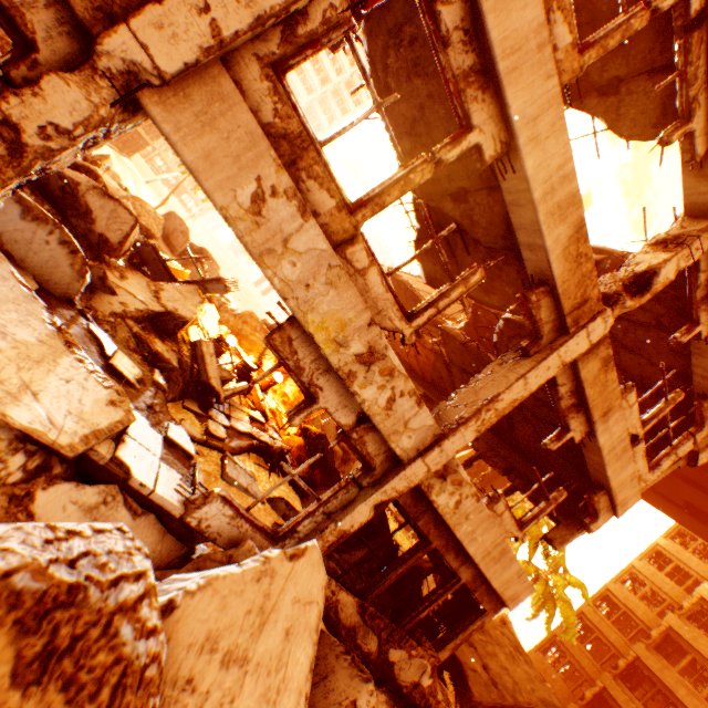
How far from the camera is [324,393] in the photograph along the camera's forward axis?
4125 mm

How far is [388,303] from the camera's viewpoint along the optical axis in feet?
13.2

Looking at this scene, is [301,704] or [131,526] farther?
[131,526]

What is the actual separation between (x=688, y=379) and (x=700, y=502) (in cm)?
1898

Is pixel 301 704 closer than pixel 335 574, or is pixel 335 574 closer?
pixel 301 704

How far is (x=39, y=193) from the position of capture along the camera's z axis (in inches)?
243

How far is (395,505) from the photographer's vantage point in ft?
17.5

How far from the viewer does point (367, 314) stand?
3869mm

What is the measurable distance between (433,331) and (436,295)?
14.4 metres

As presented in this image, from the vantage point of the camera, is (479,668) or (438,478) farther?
(479,668)

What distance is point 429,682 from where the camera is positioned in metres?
4.93

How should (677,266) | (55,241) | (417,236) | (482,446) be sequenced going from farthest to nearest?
(482,446) > (417,236) > (677,266) > (55,241)

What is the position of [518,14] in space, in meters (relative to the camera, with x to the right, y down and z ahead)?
(1.56, -3.21, 3.36)

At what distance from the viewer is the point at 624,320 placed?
8336 millimetres

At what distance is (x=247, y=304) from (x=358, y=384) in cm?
6748

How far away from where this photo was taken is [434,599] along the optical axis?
6445 mm

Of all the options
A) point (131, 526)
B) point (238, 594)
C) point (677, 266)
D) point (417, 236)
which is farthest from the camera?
point (417, 236)

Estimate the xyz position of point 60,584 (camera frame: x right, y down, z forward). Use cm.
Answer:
(-143, 113, 173)

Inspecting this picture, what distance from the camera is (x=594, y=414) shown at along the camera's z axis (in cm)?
597

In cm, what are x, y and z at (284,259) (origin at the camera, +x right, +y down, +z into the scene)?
(-66, -90, 337)

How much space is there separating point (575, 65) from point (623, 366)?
7874mm

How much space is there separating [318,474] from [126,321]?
628 centimetres

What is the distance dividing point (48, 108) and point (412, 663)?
7159 millimetres
